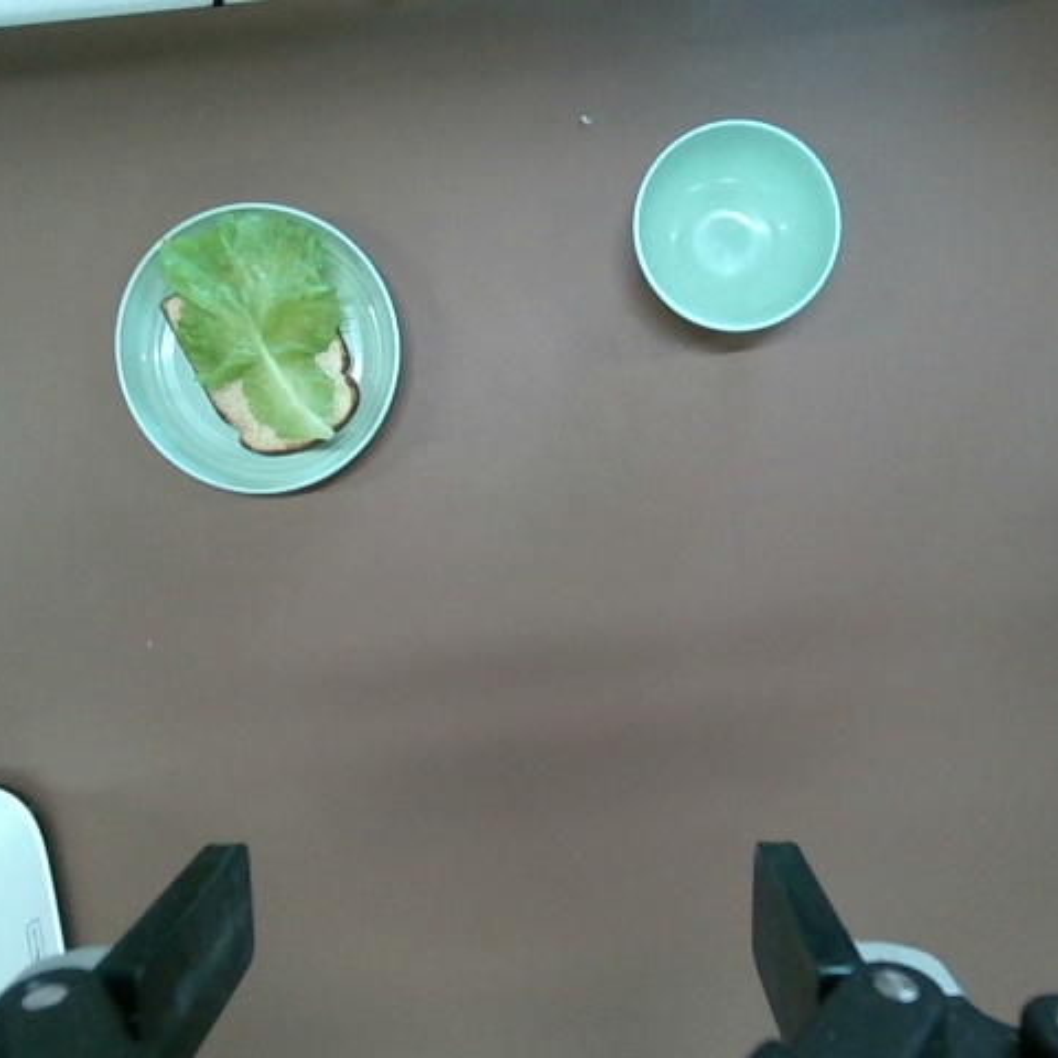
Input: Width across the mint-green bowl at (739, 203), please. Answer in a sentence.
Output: The mint-green bowl at (739, 203) has a width of 13.3 cm.
